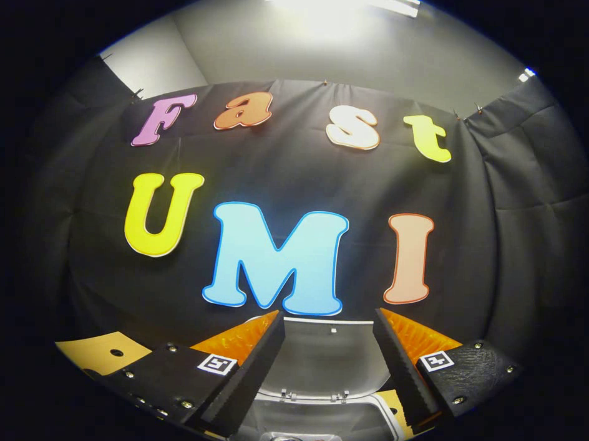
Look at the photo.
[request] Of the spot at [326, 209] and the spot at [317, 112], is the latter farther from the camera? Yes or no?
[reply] Yes.
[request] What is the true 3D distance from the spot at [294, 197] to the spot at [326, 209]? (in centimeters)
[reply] About 9.4 cm.
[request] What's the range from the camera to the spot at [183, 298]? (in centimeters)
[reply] About 46.5 cm.
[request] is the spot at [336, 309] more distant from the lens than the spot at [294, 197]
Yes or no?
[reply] No.
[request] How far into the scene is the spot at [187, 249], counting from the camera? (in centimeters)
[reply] About 50.2 cm.
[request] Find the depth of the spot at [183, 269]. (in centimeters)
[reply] About 48.7 cm.
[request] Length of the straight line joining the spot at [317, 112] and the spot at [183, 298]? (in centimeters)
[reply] About 82.1 cm.
